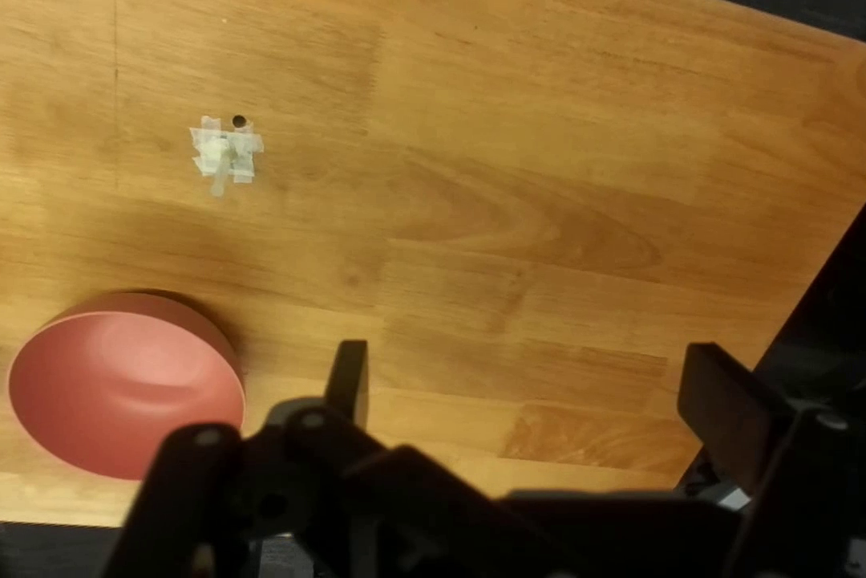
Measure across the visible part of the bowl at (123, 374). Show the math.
Real size ≈ 16.8 cm
Edges: (29, 433), (221, 332)
Apparent size = √((221 − 29)² + (433 − 332)²) = 217 px
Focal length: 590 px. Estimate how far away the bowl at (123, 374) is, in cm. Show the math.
Depth = focal length × real size ÷ apparent size = 590 × 16.8 ÷ 217 = 45.7 cm
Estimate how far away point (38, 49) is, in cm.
37.3
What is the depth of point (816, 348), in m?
1.12
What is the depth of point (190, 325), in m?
0.43
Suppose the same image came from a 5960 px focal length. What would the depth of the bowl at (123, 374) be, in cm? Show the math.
Depth = focal length × real size ÷ apparent size = 5960 × 16.8 ÷ 217 = 461.4 cm
